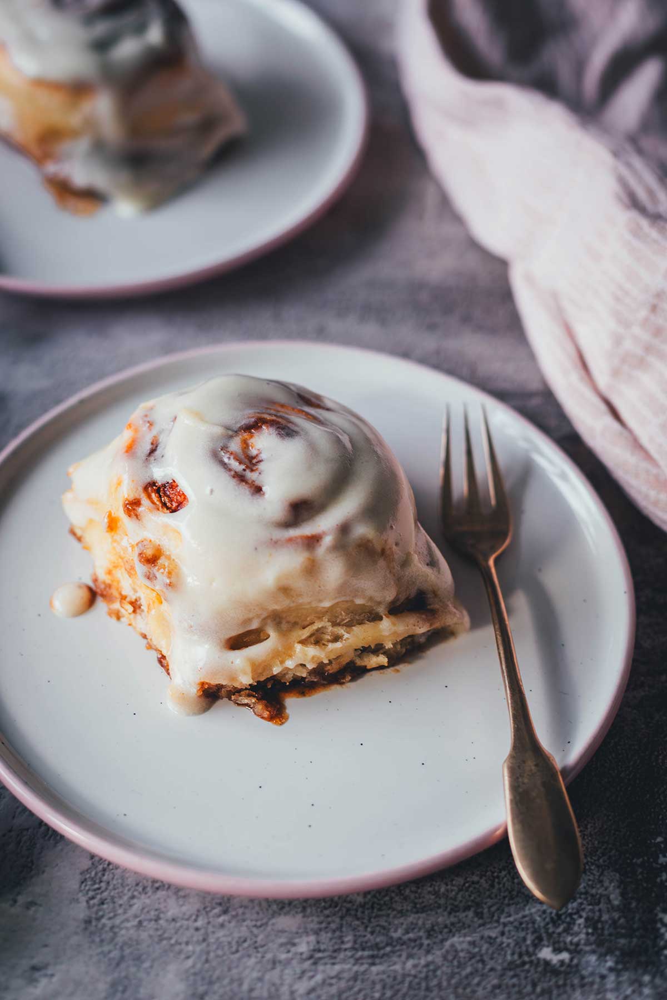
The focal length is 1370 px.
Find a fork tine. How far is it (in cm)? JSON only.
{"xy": [493, 470], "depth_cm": 40.5}
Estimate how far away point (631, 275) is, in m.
0.426
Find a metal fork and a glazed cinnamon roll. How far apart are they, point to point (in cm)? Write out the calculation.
Metal fork: at (525, 757), depth ≈ 33.3 cm
Glazed cinnamon roll: at (259, 543), depth ≈ 34.2 cm
Offset across the image ≈ 8.3 cm
Depth offset = 34.2 - 33.3 = 0.9 cm
Total distance = √(offset across the image² + depth offset²) = √(8.3² + 0.9²) = 8.3 cm
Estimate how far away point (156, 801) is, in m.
0.339
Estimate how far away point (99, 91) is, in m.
0.493
